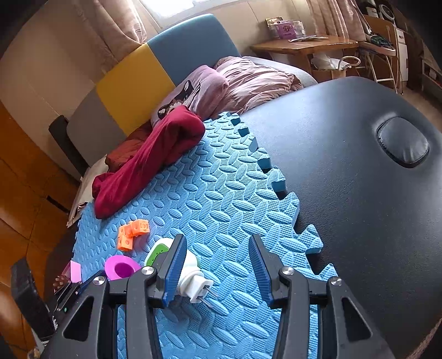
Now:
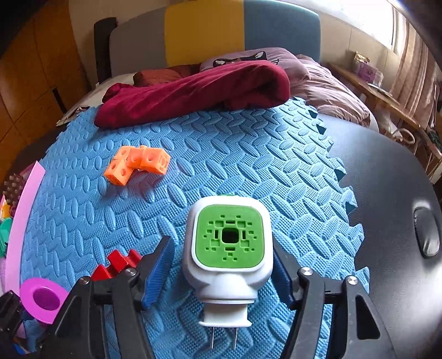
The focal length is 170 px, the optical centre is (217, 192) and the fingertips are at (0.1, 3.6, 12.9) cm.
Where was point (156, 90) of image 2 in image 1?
[122, 175]
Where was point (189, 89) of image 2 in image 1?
[140, 165]
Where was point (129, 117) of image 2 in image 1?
[115, 203]
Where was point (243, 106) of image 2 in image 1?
[179, 155]
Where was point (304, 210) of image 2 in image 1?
[235, 210]
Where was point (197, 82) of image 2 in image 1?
[142, 158]
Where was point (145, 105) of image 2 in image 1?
[121, 190]
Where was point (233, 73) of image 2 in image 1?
[157, 140]
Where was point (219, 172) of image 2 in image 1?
[177, 214]
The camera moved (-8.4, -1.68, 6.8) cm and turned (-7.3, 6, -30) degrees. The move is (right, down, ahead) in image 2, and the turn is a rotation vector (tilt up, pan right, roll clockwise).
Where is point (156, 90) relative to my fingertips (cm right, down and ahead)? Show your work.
In image 1: (122, 175)
Lens distortion: too large to triangulate
Depth by eye ≈ 21.8 cm
Right of the camera ≈ -9.5 cm
Down from the camera ≈ -16.0 cm
Offset = (right, down, depth) − fingertips = (-9.5, -16.0, 21.8) − (0.1, 3.6, 12.9) = (-9.6, -19.6, 8.9) cm
If I closed now, would that point be between the fingertips? no
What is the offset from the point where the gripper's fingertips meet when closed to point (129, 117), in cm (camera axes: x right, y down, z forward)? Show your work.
In image 1: (115, 203)
Lens distortion: too large to triangulate
Depth by eye ≈ 21.4 cm
Right of the camera ≈ -13.3 cm
Down from the camera ≈ -11.4 cm
Offset = (right, down, depth) − fingertips = (-13.3, -11.4, 21.4) − (0.1, 3.6, 12.9) = (-13.4, -15.0, 8.5) cm
If I closed now, would that point be between the fingertips? no
